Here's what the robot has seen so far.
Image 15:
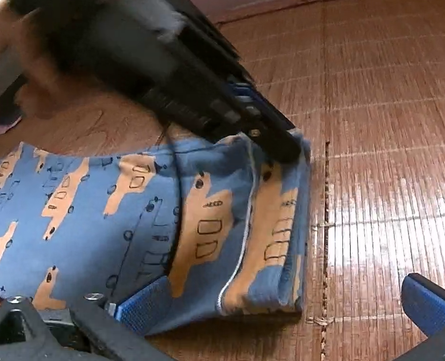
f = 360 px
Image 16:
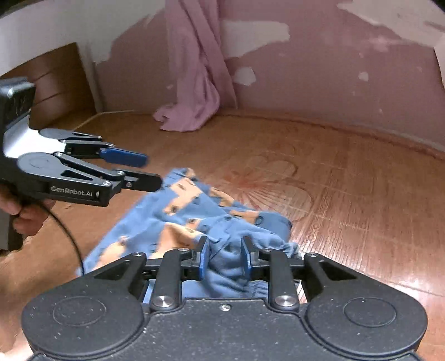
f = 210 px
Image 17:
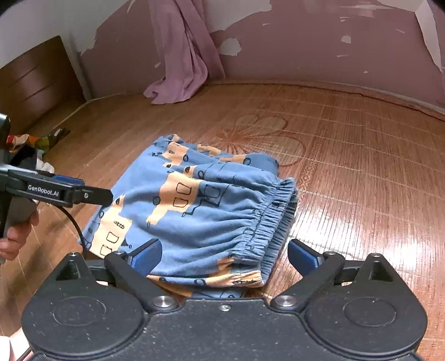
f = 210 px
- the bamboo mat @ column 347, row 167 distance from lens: 23 cm
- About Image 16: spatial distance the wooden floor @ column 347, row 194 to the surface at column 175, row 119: 51 cm
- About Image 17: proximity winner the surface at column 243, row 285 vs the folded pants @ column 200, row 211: The surface at column 243, row 285
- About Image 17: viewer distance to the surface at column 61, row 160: 46 cm
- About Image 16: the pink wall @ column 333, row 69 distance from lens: 40 cm
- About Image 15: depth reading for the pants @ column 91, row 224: 28 cm
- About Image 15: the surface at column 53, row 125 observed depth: 51 cm
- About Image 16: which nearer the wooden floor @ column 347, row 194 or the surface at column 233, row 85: The wooden floor @ column 347, row 194
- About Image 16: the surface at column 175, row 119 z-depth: 58 cm
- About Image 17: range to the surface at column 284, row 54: 47 cm
